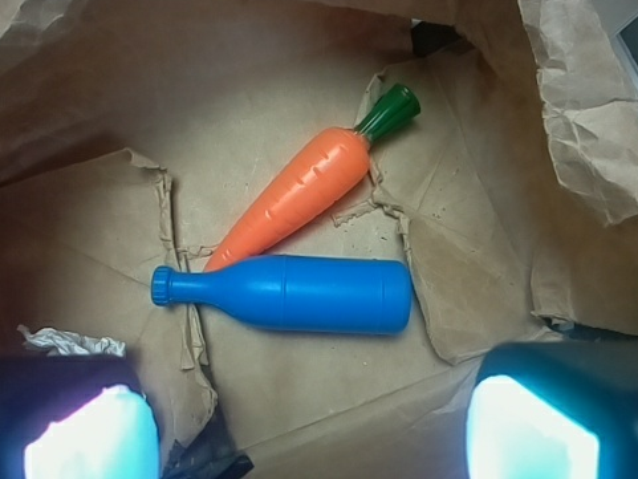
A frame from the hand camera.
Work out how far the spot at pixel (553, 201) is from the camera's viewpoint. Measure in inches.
It's about 7.7 inches away.
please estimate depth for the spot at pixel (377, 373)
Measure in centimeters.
I'd say 20.7 centimeters.
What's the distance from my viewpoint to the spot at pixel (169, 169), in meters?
About 0.214 meters from the camera.
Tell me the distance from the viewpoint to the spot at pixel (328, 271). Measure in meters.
Roughly 0.190 meters.
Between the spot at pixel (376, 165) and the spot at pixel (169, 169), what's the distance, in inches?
Close to 4.0 inches.
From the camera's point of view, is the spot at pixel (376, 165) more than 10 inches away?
No
